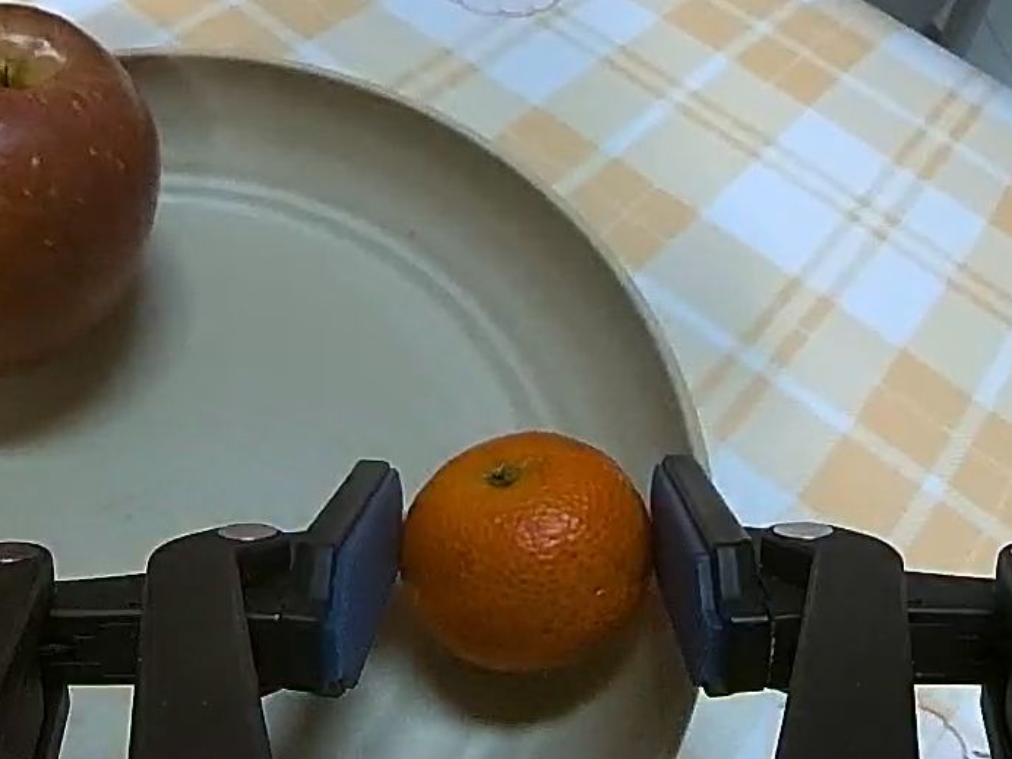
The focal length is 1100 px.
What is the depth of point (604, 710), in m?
0.153
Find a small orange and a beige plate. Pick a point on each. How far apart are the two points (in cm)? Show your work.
Small orange: at (522, 560), depth ≈ 13.3 cm
Beige plate: at (353, 290), depth ≈ 21.3 cm
Gap across the image ≈ 4.5 cm
Depth gap = 21.3 - 13.3 = 8.0 cm
Distance = √(gap across the image² + depth gap²) = √(4.5² + 8.0²) = 9.2 cm
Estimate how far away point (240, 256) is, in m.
0.214
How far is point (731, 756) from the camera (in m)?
0.168
